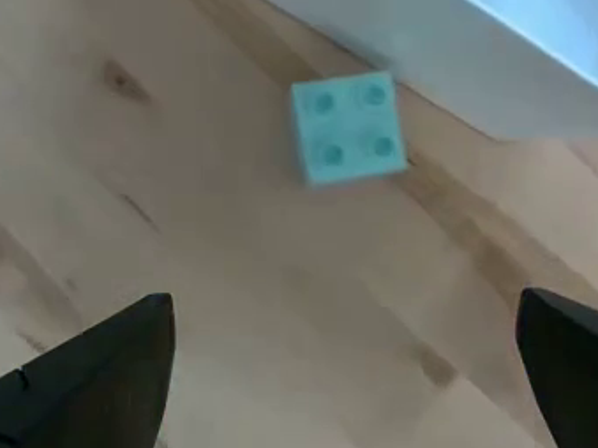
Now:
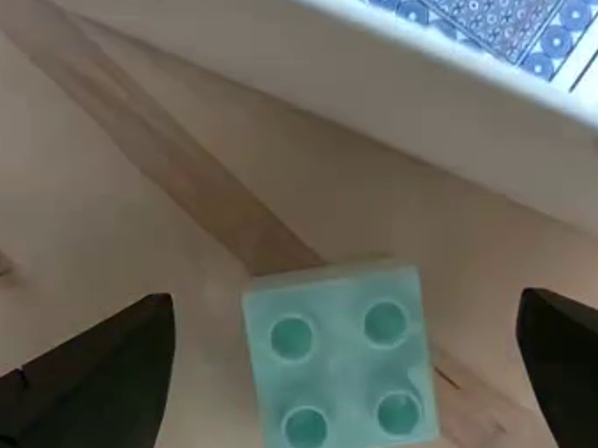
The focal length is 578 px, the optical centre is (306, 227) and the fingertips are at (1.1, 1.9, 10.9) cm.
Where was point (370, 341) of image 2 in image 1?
[366, 104]
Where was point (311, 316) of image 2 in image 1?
[333, 94]
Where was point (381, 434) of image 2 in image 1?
[374, 156]
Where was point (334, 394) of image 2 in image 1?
[346, 139]
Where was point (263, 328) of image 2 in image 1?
[306, 102]
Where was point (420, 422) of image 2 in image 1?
[394, 151]
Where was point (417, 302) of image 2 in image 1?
[390, 87]
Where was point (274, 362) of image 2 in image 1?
[313, 117]
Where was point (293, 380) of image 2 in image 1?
[323, 131]
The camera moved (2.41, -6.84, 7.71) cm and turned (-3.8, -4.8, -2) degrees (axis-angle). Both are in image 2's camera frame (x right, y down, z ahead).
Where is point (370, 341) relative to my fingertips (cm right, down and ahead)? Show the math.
In image 1: (366, 104)
Lens distortion: small
With the camera's turn undone = (366, 104) rotated by (3.8, 4.8, 2) degrees = (422, 65)
Parallax in y = 65 - 341 = -276 px
Pixels from centre = 65 - 227 = -162 px
Depth = (focal length × move down - pixels from centre × move ahead) / parallax = (578 × (-6.84) - (-162) × 7.71) / (-276) = (-3953.52 - (-1249.02)) / (-276) = -2704.5 / (-276) = 9.8 cm
Right of the camera = (x - centre x) × depth / focal length = (370 - 306) × 9.8 / 578 = 1.1 cm
Down from the camera = (y - centre y) × depth / focal length = (341 - 227) × 9.8 / 578 = 1.9 cm
Offset = (right, down, depth) - fingertips = (1.1, 1.9, 9.8) - (1.1, 1.9, 10.9) = (0.0, 0.0, -1.1) cm
Between the fingers? yes
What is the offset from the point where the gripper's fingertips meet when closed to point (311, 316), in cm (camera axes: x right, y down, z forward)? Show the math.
In image 1: (333, 94)
Lens distortion: small
With the camera's turn undone = (333, 94) rotated by (3.8, 4.8, 2) degrees = (388, 54)
Parallax in y = 54 - 316 = -262 px
Pixels from centre = 54 - 227 = -173 px
Depth = (focal length × move down - pixels from centre × move ahead) / parallax = (578 × (-6.84) - (-173) × 7.71) / (-262) = (-3953.52 - (-1333.83)) / (-262) = -2619.69 / (-262) = 10.0 cm
Right of the camera = (x - centre x) × depth / focal length = (311 - 306) × 10.0 / 578 = 0.1 cm
Down from the camera = (y - centre y) × depth / focal length = (316 - 227) × 10.0 / 578 = 1.5 cm
Offset = (right, down, depth) - fingertips = (0.1, 1.5, 10.0) - (1.1, 1.9, 10.9) = (-1.0, -0.4, -0.9) cm
Between the fingers? yes
